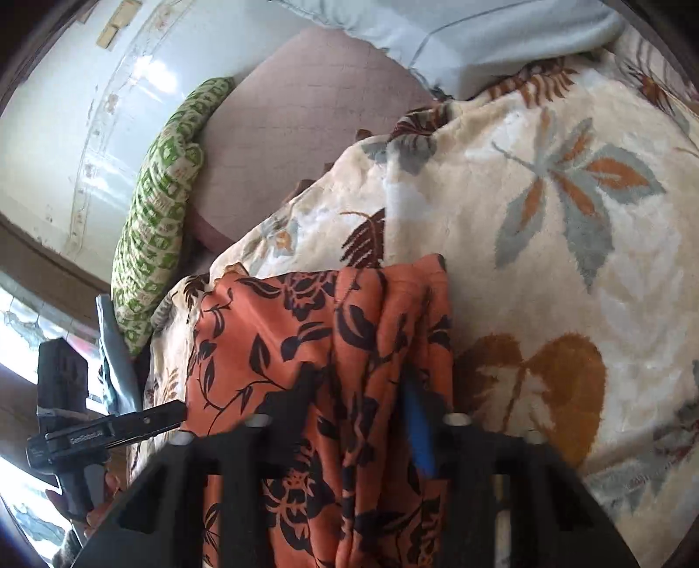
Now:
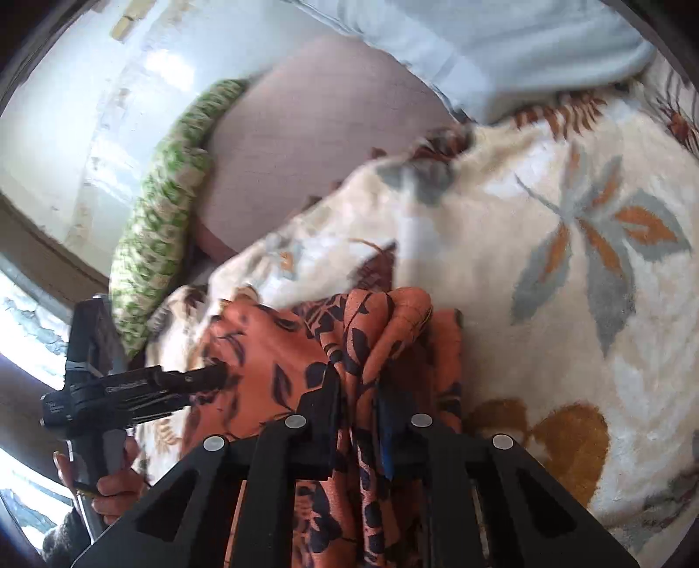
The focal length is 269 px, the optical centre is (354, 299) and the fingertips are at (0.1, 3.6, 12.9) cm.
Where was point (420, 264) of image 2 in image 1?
[407, 222]
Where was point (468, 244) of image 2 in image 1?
[450, 203]
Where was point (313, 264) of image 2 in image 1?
[308, 239]
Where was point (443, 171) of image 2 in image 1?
[424, 143]
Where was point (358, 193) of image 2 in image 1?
[347, 171]
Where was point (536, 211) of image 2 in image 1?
[512, 169]
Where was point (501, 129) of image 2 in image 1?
[476, 102]
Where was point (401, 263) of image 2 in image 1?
[390, 224]
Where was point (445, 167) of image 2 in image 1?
[426, 140]
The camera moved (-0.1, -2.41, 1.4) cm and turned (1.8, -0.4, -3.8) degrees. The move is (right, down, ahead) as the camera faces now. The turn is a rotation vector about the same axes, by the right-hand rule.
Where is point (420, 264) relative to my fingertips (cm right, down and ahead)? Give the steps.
Match in image 1: (407, 222)
Lens distortion: small
Without the rotation = (407, 222) rotated by (-1.8, 0.4, 3.8) degrees = (413, 235)
Disparity in y = 235 - 264 = -29 px
Pixels from centre = 235 - 299 = -64 px
Depth = (focal length * move down - pixels from centre * move ahead) / disparity = (269 * (-2.41) - (-64) * 1.4) / (-29) = (-648.29 - (-89.6)) / (-29) = -558.69 / (-29) = 19.3 cm
Right of the camera = (x - centre x) * depth / focal length = (420 - 354) * 19.3 / 269 = 4.7 cm
Down from the camera = (y - centre y) * depth / focal length = (264 - 299) * 19.3 / 269 = -2.5 cm
From the fingertips = (right, down, depth) - fingertips = (4.7, -2.5, 19.3) - (0.1, 3.6, 12.9) = (4.6, -6.1, 6.4) cm
Would the fingertips close on that exact spot? no
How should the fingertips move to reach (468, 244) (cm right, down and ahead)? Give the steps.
Match in image 1: (450, 203)
Lens distortion: too large to triangulate
Estimated depth ≈ 17.9 cm
Right of the camera ≈ 8.2 cm
Down from the camera ≈ -3.9 cm
From the fingertips = (right, down, depth) - fingertips = (8.2, -3.9, 17.9) - (0.1, 3.6, 12.9) = (8.1, -7.5, 5.0) cm
Would the fingertips close on that exact spot? no
